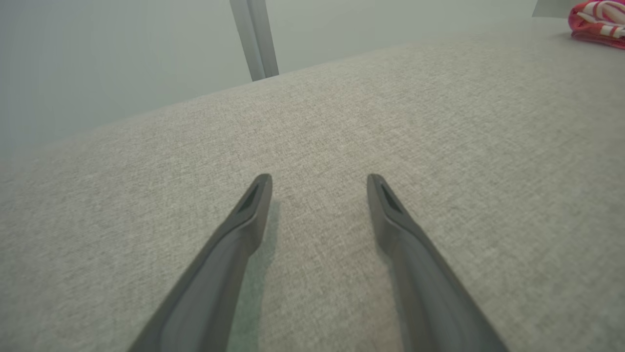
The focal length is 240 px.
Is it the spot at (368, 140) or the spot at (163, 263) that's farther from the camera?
spot at (368, 140)
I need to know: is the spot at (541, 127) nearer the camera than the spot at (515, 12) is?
Yes.
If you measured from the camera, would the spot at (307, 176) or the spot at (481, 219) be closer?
spot at (481, 219)
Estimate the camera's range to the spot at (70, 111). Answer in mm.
395
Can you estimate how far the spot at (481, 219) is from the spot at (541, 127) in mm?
112
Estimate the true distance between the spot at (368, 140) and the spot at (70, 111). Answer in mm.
518
